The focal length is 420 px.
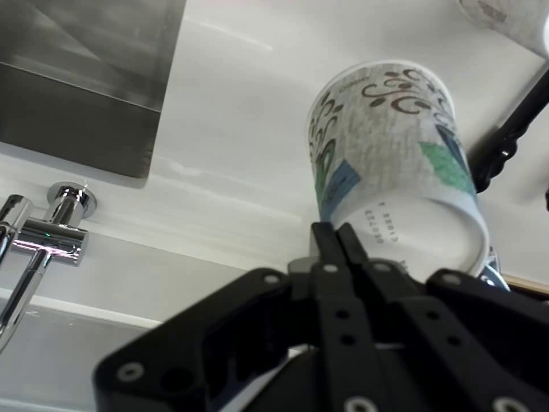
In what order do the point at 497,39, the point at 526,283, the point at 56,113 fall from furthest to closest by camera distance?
the point at 526,283, the point at 56,113, the point at 497,39

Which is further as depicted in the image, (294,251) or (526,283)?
(526,283)

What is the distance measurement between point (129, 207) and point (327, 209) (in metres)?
0.371

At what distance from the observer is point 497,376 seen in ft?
0.254

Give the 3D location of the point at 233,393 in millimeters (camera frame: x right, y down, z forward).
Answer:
(-11, 48, 108)

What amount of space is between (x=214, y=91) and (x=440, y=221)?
0.275 meters

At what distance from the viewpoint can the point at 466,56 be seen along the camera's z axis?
1.186ft

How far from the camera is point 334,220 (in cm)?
16.5

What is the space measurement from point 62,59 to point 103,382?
385 millimetres

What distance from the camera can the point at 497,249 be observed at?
0.535m

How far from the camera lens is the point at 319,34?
34.8 cm

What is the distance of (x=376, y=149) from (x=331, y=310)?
87 millimetres

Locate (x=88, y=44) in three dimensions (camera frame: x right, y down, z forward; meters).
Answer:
(-0.167, -0.145, 0.369)

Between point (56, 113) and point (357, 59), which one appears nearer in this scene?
point (357, 59)

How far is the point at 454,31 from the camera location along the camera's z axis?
13.66 inches

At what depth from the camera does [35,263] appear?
40.0cm

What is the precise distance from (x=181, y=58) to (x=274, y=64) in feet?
0.265

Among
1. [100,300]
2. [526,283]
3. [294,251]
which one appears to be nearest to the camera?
[100,300]

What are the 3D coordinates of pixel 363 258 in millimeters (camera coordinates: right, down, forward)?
(29, 17, 138)

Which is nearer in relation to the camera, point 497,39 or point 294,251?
point 497,39

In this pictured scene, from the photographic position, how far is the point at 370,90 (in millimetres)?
198

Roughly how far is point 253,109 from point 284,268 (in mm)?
244

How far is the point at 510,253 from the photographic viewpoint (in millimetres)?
540
